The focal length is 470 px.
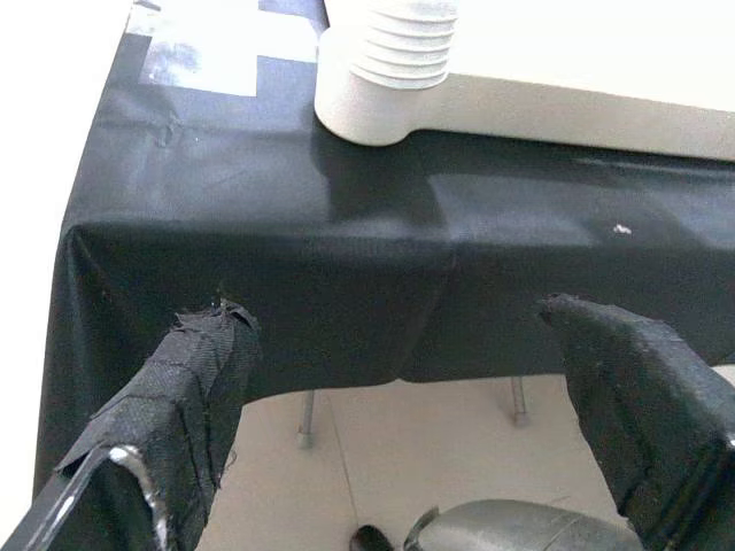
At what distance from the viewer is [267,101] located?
0.818 ft

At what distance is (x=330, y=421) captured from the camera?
2.806 ft

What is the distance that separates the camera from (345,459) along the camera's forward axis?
823 millimetres

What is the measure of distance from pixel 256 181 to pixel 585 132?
8.08 inches

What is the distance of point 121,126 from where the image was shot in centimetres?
21.4

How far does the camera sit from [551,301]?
0.104m

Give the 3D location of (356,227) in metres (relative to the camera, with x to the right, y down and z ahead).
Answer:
(-0.005, -0.022, 0.212)

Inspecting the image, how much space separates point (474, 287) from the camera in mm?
239

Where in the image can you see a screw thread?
[402,46]

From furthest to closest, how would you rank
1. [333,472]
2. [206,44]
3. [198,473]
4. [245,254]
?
[333,472] → [206,44] → [245,254] → [198,473]

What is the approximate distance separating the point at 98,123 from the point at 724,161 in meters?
0.399

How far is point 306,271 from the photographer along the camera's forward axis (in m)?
0.215

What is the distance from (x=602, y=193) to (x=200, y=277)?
0.223 m

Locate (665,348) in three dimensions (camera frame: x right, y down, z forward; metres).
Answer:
(0.048, 0.012, 0.073)

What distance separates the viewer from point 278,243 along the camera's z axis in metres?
0.204

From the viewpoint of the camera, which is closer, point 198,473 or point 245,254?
point 198,473

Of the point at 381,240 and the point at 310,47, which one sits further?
the point at 310,47

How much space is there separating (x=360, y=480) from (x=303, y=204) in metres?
0.715
